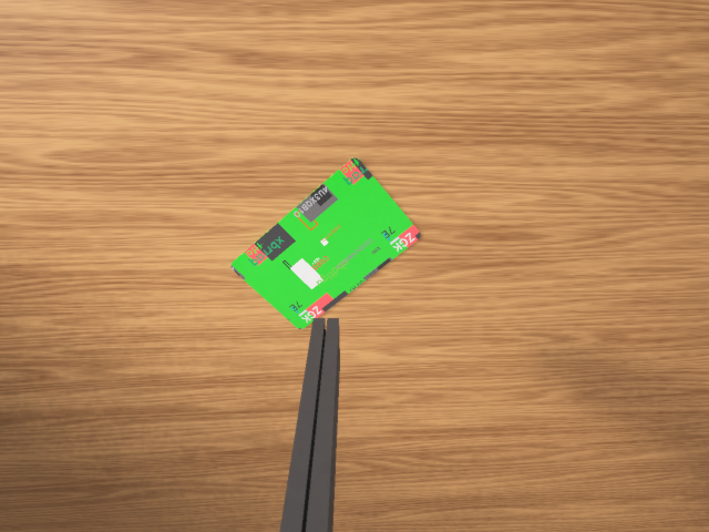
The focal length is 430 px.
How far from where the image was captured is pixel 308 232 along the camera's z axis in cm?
21.7

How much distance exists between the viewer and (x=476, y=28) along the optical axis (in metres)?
0.18

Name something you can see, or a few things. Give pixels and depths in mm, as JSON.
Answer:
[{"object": "card", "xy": [327, 245], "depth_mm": 221}]

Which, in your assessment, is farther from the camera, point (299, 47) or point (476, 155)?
point (476, 155)

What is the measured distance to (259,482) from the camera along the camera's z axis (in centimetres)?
29.1

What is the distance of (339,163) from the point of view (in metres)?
0.20

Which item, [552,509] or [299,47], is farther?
[552,509]

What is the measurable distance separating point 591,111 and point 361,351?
0.17m

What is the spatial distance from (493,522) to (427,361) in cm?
16.3

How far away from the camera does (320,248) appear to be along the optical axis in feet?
0.73

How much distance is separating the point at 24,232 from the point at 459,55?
0.722 feet

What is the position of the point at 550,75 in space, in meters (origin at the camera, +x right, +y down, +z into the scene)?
(0.088, -0.085, 0.194)

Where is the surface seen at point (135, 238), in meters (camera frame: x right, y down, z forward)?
(-0.109, -0.013, 0.214)

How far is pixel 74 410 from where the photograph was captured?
25.6cm

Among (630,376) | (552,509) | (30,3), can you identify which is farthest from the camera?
(552,509)

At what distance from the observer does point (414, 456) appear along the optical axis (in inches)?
11.39

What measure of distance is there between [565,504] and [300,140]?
1.052 ft

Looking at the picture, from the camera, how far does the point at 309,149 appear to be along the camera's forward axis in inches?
7.91
